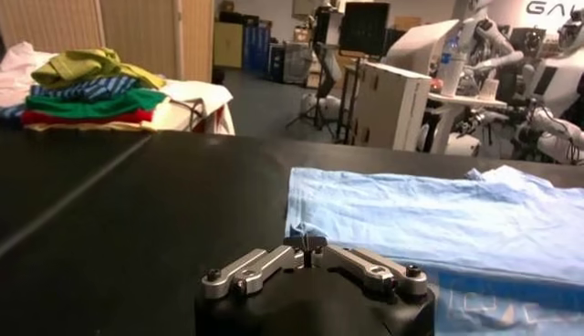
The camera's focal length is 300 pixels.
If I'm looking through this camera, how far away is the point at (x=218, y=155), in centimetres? Roughly 53.1 cm from the viewpoint.
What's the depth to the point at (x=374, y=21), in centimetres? Estimated at 202.2 cm.
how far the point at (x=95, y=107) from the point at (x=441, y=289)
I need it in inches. I'd say 25.9 in.
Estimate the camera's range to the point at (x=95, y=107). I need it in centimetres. It's 58.9 cm away.
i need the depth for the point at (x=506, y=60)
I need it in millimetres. The depth is 2445 mm.
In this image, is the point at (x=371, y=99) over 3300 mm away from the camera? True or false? false
